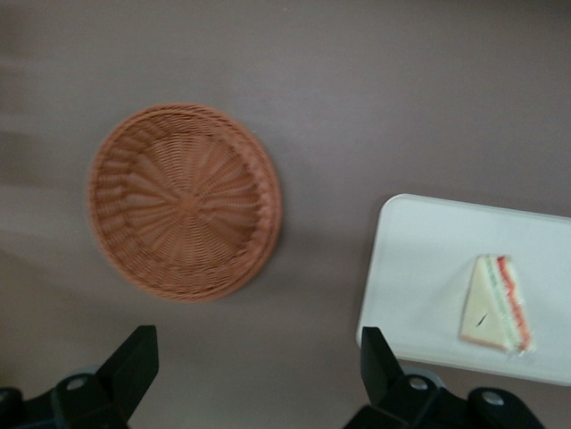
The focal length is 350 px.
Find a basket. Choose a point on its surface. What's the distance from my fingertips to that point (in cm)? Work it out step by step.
Where the fingertips would meet: at (262, 330), depth ≈ 16.3 cm
Basket: at (185, 197), depth ≈ 54.4 cm
Forward = object depth − fingertip depth = 54.4 − 16.3 = 38.1 cm
Right of the fingertips ≈ -15.0 cm
Down from the fingertips ≈ -8.7 cm
Distance = √(forward² + right² + down²) = √(38.1² + (-15.0)² + (-8.7)²) = 41.9 cm
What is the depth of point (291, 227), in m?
0.555
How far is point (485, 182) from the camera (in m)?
0.525
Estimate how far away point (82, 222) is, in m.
0.577
